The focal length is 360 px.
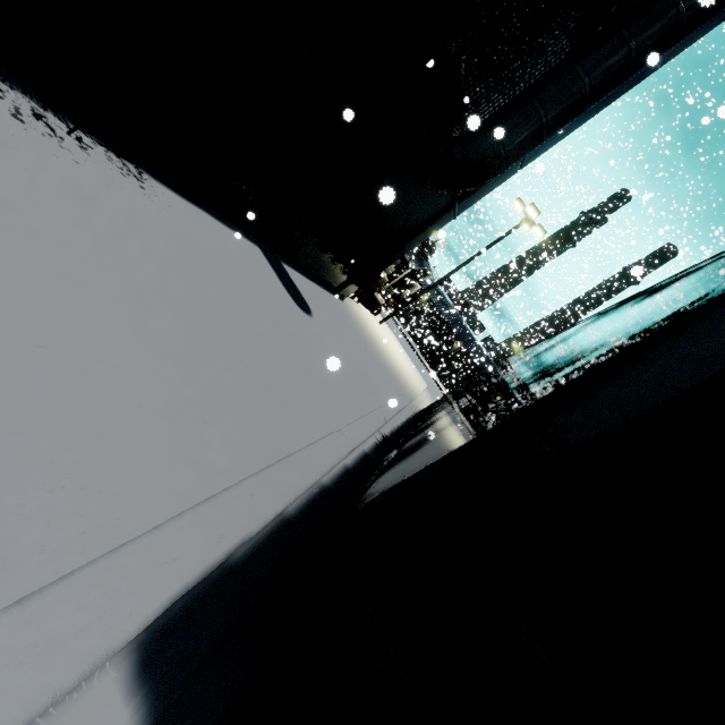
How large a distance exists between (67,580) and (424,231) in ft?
40.3

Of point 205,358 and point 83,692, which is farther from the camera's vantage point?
point 205,358

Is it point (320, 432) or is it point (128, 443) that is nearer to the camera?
point (128, 443)

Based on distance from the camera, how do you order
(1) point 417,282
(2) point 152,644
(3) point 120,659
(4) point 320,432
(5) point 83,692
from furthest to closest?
(1) point 417,282, (4) point 320,432, (2) point 152,644, (3) point 120,659, (5) point 83,692

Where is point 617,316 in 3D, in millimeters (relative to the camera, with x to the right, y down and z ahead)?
(1920, -345, 2725)

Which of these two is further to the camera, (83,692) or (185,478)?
(185,478)

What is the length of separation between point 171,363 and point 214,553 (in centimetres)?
150

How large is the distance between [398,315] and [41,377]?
154 ft

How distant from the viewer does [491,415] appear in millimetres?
1854

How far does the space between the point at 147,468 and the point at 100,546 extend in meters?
0.51

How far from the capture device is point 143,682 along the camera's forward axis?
1679mm

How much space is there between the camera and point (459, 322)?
5559 cm

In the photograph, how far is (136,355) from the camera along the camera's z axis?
8.55 feet

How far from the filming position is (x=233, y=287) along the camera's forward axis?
16.4 ft

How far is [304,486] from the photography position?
3.44m

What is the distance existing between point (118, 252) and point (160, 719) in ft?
10.7

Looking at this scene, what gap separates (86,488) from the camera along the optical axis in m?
1.77

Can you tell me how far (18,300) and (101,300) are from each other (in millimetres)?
574

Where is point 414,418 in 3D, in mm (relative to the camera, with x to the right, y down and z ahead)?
(1910, 2077, 13430)

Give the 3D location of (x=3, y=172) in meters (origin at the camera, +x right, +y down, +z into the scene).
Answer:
(-2.52, -1.33, 2.55)

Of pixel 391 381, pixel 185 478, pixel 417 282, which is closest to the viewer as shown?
pixel 185 478

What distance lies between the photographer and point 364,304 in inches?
800

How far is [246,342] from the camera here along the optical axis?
429cm
